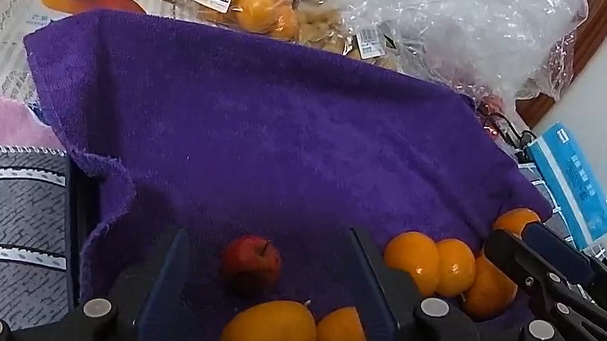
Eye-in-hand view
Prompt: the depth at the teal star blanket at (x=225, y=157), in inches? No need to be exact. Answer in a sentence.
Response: I don't see any teal star blanket in this image.

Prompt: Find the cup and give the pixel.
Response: This photo doesn't show any cup.

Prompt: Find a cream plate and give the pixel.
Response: No cream plate in view, so I can't say.

Prompt: At which pixel can you see a purple towel, and how far away, in inches?
Response: (x=303, y=142), 9 inches

Prompt: Is there a small red apple in view?
Response: yep

